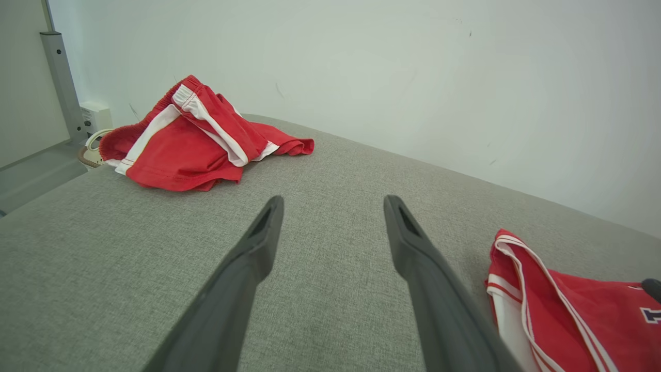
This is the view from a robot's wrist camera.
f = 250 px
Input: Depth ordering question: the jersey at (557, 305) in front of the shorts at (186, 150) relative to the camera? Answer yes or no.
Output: yes
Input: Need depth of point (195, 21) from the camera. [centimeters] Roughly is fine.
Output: Its depth is about 58 cm.
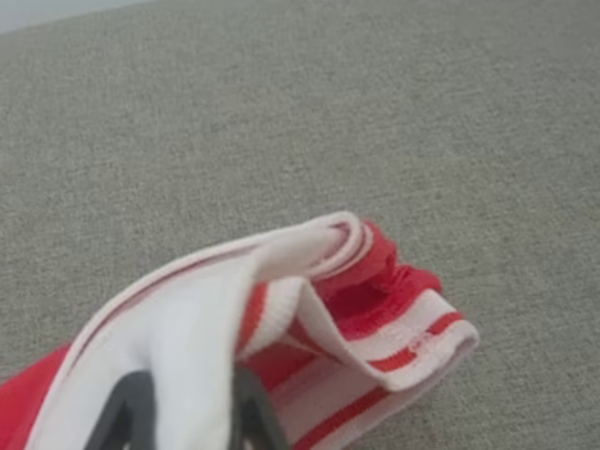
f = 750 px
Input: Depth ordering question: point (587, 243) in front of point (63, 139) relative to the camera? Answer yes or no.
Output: yes
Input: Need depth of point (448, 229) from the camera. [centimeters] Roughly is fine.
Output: Its depth is about 23 cm.
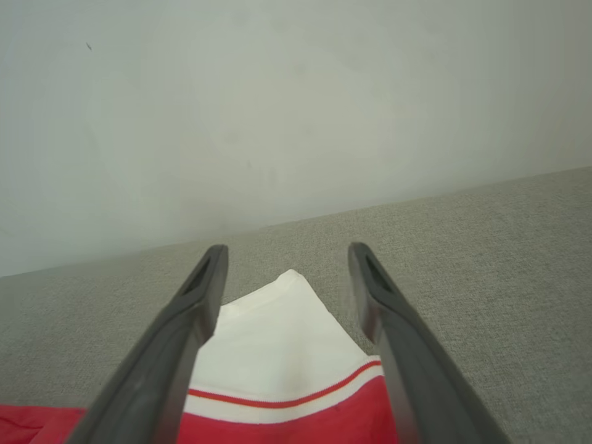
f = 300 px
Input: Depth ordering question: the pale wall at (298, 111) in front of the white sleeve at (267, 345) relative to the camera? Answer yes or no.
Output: no
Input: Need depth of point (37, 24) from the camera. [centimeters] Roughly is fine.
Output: Its depth is about 36 cm.
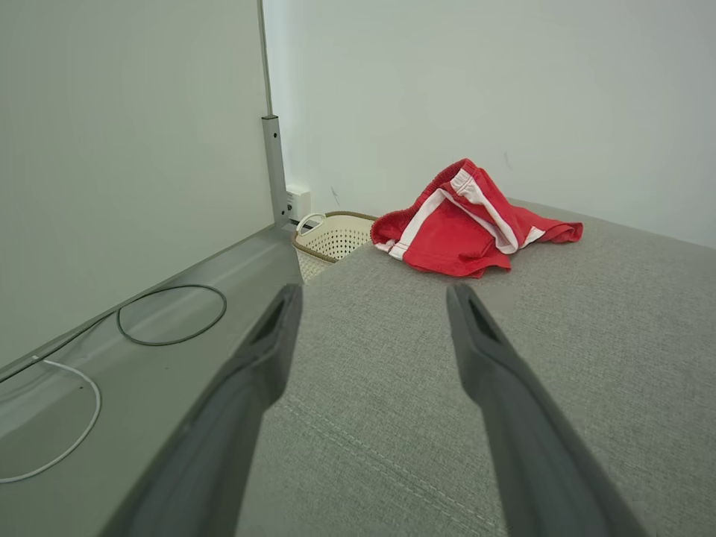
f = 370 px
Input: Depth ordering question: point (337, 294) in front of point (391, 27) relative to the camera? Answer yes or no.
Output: yes
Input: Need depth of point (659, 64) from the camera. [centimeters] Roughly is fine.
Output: Its depth is about 49 cm.
